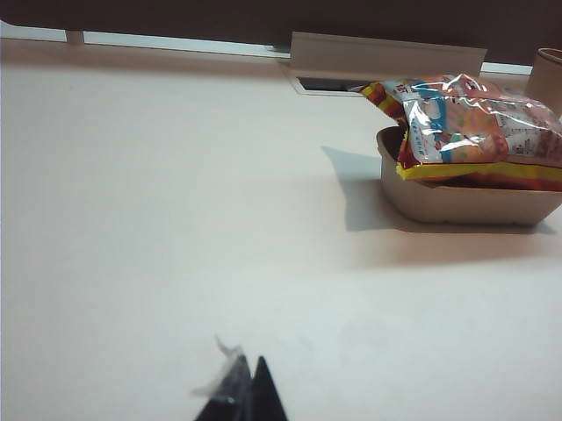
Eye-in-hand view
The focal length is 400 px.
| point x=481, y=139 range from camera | 31.6 cm. |
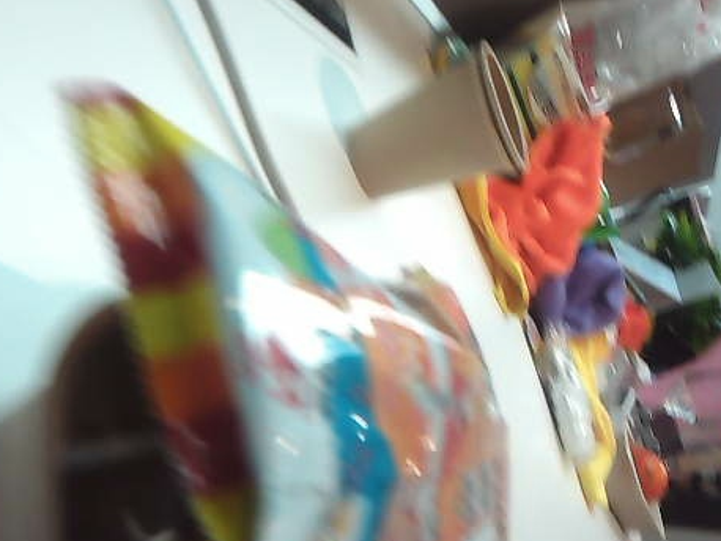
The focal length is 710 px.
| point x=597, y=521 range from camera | 85.2 cm. |
